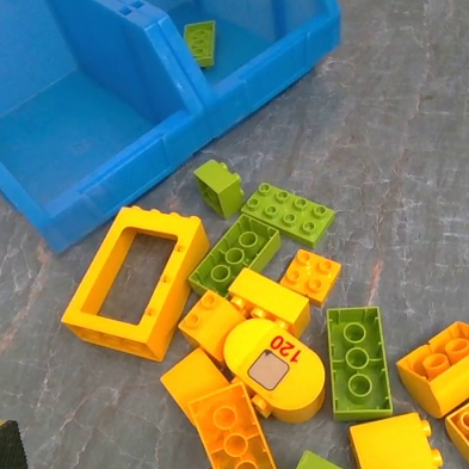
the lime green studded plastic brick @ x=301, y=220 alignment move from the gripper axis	3.7 centimeters to the right, then 4.5 centimeters down
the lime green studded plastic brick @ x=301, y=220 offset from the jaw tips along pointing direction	25.7 centimeters
